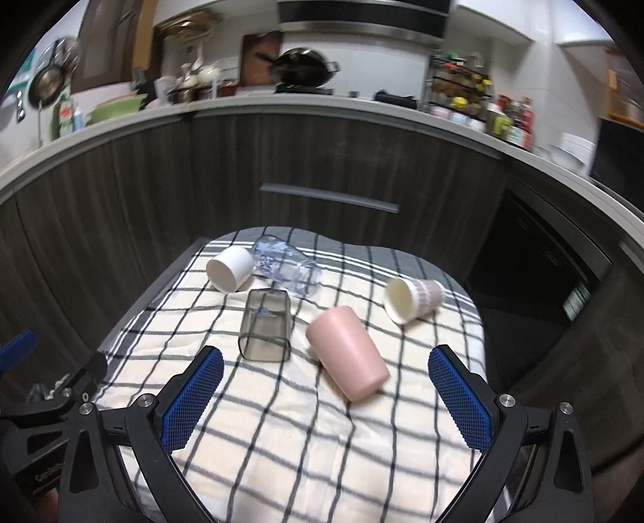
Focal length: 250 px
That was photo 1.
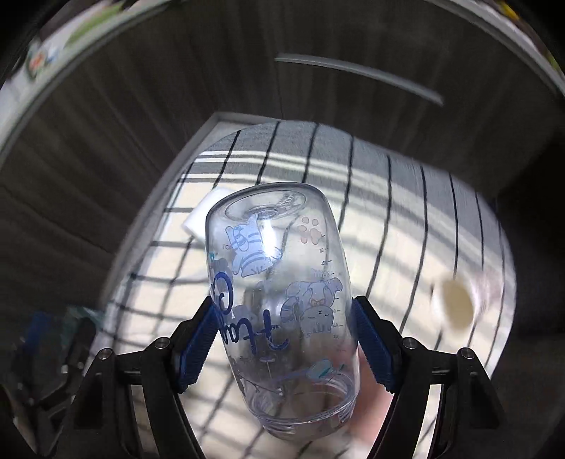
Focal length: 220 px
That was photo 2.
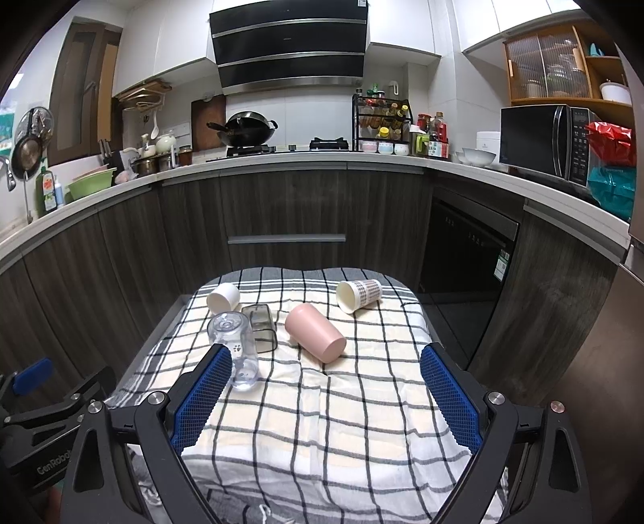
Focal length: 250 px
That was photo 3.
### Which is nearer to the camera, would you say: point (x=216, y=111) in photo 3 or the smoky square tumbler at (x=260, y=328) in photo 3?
The smoky square tumbler at (x=260, y=328) in photo 3

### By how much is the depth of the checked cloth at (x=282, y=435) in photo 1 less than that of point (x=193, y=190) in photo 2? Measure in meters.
0.066 meters

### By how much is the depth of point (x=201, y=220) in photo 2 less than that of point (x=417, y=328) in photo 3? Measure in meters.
0.302 meters

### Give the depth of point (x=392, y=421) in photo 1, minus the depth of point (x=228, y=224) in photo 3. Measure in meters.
-0.873 meters

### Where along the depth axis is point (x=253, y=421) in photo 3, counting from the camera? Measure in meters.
0.314 meters

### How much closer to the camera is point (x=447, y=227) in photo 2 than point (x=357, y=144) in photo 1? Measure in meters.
0.575 meters

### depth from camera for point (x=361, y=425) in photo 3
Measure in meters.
0.313 meters

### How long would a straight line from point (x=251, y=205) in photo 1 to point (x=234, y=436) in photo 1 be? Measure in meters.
1.013 meters

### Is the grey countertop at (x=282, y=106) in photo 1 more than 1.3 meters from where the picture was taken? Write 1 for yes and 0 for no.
0

